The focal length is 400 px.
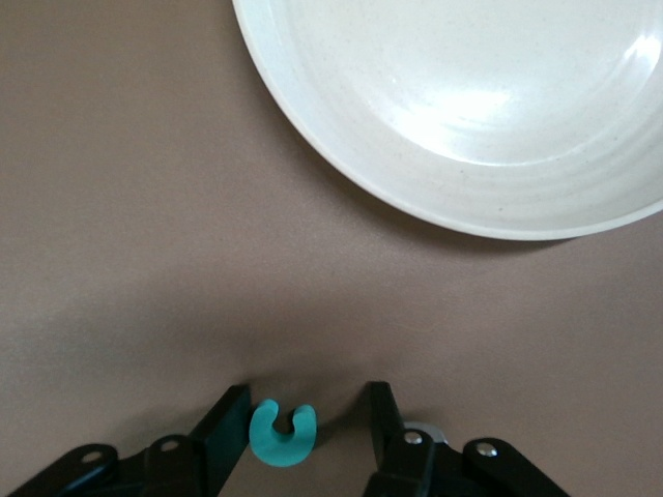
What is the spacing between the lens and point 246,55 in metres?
0.15

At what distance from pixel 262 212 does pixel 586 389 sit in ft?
0.48

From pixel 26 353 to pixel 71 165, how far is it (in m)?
0.07

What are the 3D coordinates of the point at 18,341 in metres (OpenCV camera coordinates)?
(-0.121, 0.034, 0.152)

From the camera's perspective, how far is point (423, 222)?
6.21 inches

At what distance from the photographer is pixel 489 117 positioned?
0.15 m

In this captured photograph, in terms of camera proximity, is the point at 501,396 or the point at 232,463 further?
the point at 501,396

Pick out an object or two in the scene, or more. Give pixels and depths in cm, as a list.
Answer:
- cream-white plate (312, 103): 13.9 cm

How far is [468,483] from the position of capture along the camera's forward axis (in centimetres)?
10.2

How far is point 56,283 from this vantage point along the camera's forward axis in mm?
152

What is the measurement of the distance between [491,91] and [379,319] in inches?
3.87

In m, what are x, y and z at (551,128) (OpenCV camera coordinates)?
(0.084, -0.048, 0.154)

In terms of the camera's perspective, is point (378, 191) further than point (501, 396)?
No

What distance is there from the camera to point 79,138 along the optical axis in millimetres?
152

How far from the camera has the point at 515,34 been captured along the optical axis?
0.506ft

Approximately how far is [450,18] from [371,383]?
0.14 m

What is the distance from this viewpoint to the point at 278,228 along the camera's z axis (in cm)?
15.6

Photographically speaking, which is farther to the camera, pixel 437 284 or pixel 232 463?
pixel 437 284
